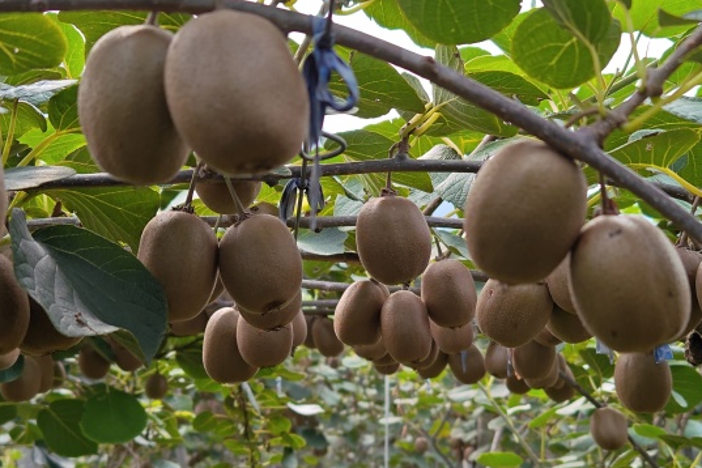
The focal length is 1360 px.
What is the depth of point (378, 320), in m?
0.92
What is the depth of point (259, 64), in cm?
48.0
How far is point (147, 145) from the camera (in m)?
0.52
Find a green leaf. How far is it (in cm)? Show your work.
Location: (89, 284)
Opposite edges: (11, 235), (164, 330)
Apparent span = sqrt((164 - 11)^2 + (330 - 235)^2) = 180 px
True span ≈ 8.6 cm
Distance = focal length * true span / apparent span = 1360 * 8.6 / 180 = 65.0 cm
